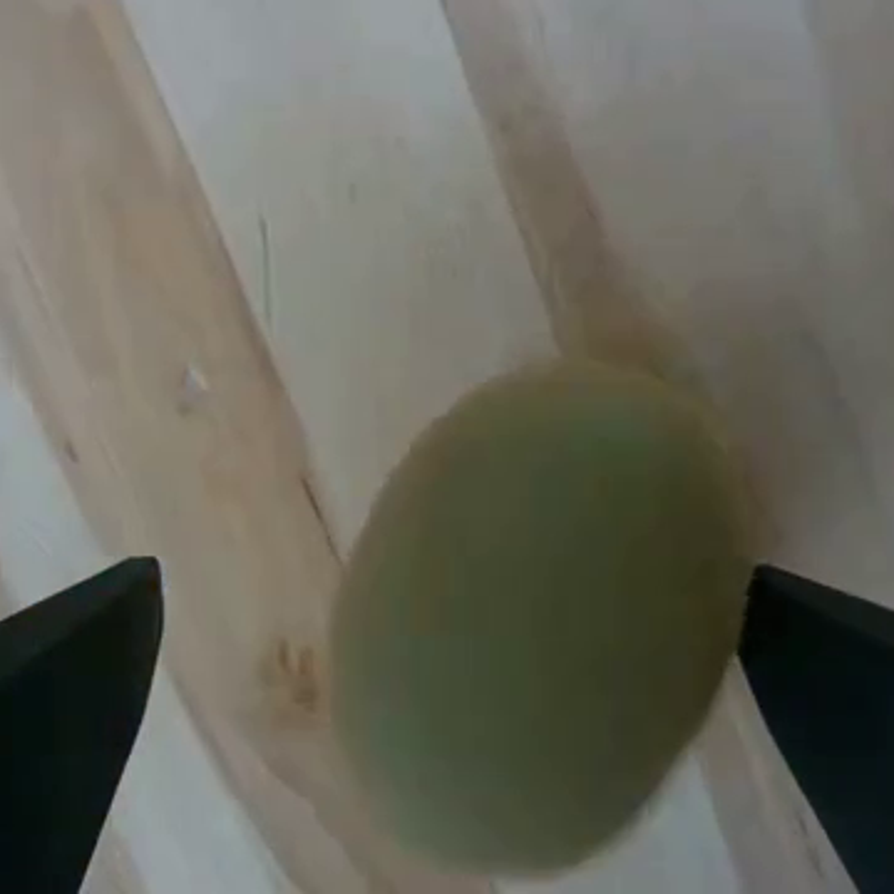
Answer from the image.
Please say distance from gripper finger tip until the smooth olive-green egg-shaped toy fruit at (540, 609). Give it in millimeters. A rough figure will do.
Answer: about 15 mm
